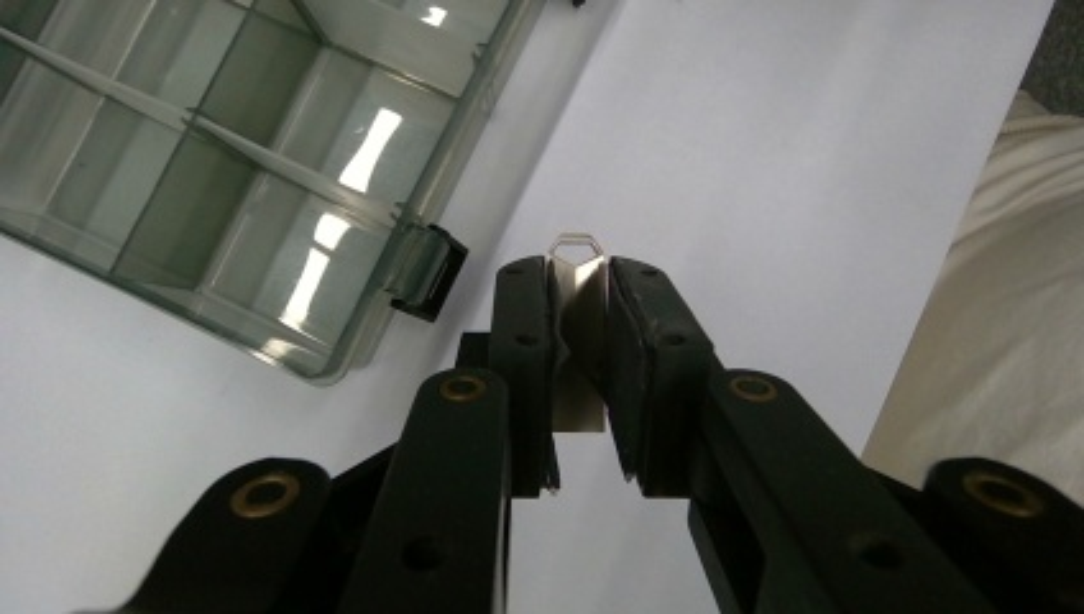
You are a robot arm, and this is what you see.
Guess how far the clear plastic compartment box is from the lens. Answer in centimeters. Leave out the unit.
18.7

